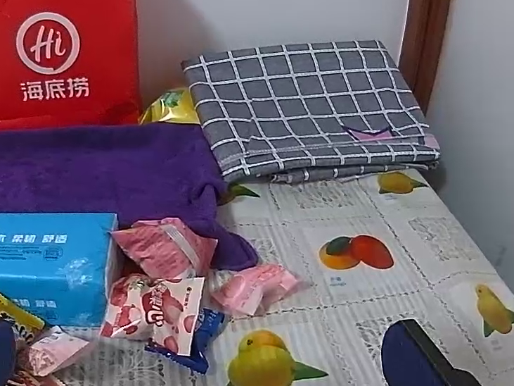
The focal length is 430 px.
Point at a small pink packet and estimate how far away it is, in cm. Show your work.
Pixel: (251, 290)
Edges: (225, 310), (284, 268)
Apparent size = sqrt((284 - 225)^2 + (310 - 268)^2) = 72 px
Real size ≈ 6.2 cm
Depth = focal length * real size / apparent size = 430 * 6.2 / 72 = 37.0 cm
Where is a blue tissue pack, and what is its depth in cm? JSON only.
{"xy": [55, 265], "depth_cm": 32.7}
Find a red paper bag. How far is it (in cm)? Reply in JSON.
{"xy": [48, 17], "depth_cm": 47.9}
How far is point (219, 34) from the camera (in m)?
0.637
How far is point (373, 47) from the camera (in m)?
0.641
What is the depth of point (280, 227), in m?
0.457
